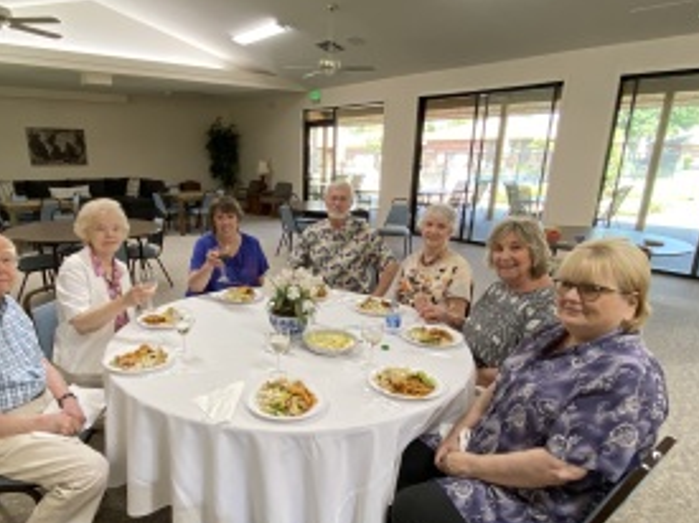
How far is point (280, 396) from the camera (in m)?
1.379
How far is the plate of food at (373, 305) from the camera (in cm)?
223.8
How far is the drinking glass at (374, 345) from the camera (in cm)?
165.9
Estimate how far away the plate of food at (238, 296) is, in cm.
232.5
